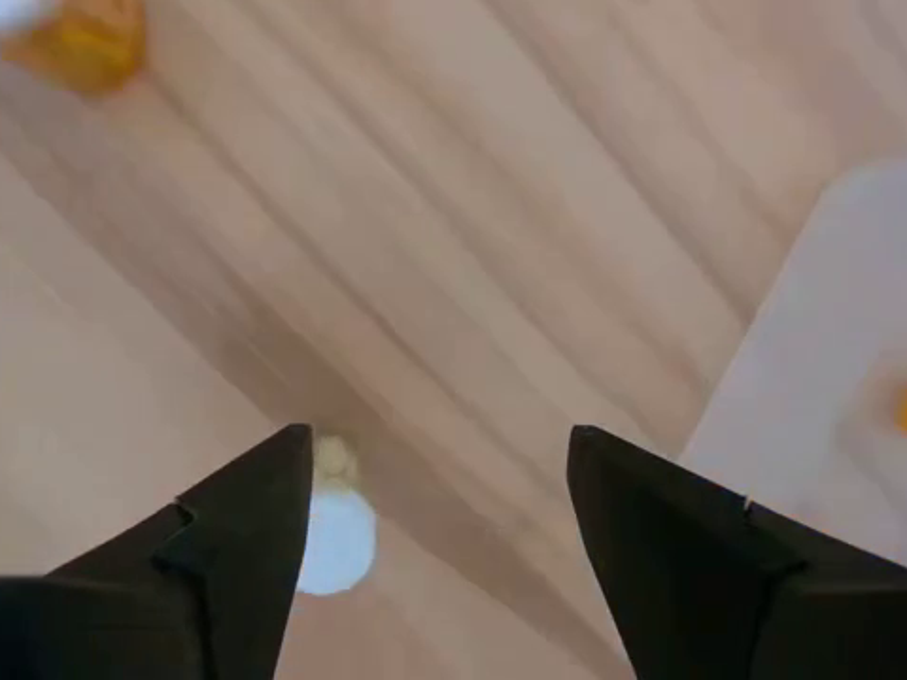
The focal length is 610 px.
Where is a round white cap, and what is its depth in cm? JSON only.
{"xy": [342, 527], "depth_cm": 15.2}
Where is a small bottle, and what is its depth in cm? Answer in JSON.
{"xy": [74, 38], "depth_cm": 15.5}
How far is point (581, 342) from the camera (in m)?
0.21
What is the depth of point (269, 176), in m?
0.20
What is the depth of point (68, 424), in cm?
20.5
